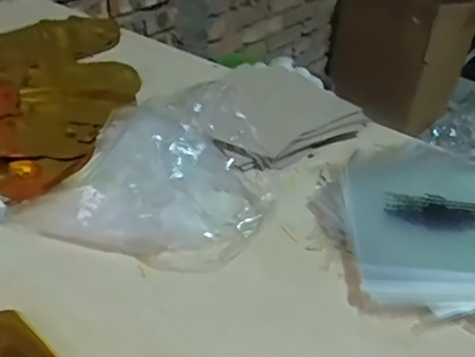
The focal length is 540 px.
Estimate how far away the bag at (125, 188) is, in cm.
56.7
